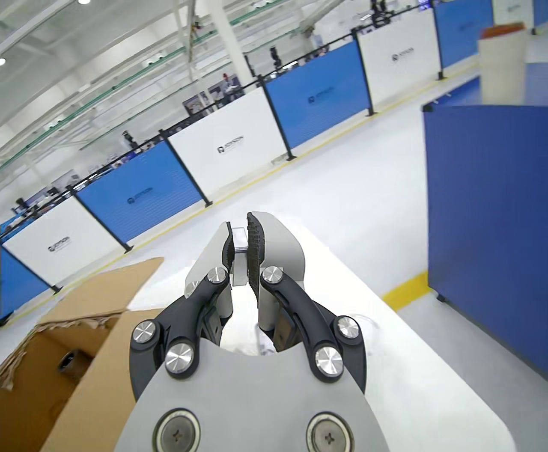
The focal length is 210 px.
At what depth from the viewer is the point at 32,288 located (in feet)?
9.641

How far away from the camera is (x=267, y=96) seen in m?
2.684

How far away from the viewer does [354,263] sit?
1208 millimetres

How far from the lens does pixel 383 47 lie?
2.634 meters

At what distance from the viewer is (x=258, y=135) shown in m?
2.865

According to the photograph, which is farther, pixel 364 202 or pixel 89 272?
pixel 89 272

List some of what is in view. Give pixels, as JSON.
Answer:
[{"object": "small pale block", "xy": [239, 256]}, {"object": "blue partition", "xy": [487, 213]}]

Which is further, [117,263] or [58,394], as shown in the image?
[117,263]

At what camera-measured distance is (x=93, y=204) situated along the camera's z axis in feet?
8.963

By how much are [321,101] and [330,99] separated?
148 millimetres

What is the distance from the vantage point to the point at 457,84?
8.618 ft

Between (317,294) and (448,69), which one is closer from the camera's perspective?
(317,294)

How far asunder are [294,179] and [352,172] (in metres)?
0.715

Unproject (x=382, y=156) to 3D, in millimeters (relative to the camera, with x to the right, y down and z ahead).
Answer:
(1230, -663, 2032)

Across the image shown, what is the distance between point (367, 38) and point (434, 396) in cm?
375.8

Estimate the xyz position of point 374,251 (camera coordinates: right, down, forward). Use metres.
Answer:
(0.677, 0.180, 1.212)

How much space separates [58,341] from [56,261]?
3565 mm

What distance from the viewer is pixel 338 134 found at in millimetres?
3087
